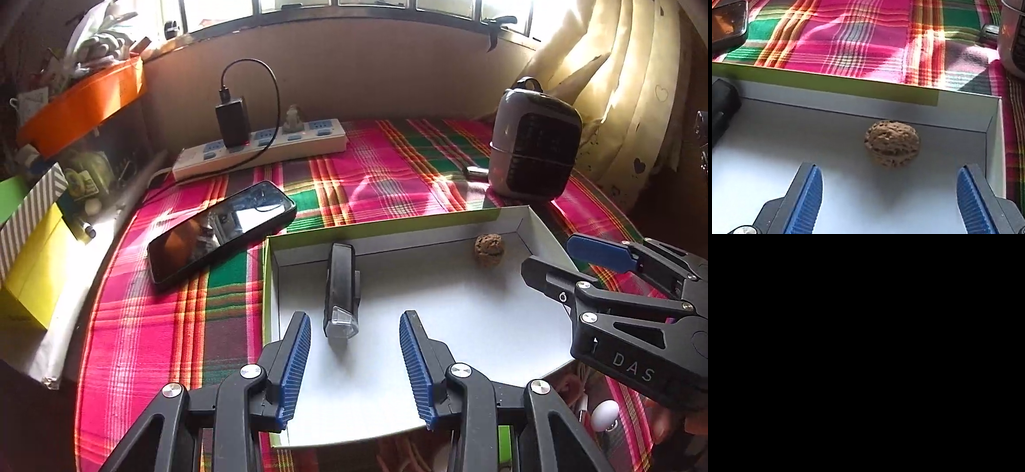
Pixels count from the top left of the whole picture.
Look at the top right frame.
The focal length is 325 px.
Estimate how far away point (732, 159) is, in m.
0.19
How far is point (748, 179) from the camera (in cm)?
18.4
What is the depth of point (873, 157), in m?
0.20
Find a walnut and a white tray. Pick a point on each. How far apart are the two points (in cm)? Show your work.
Walnut: at (892, 143), depth: about 17.3 cm
White tray: at (944, 124), depth: about 20.4 cm
Gap in the image plane: about 3.5 cm
Depth gap = 20.4 - 17.3 = 3.1 cm
Straight-line distance = sqrt(gap in the image plane^2 + depth gap^2) = sqrt(3.5^2 + 3.1^2) = 4.7 cm
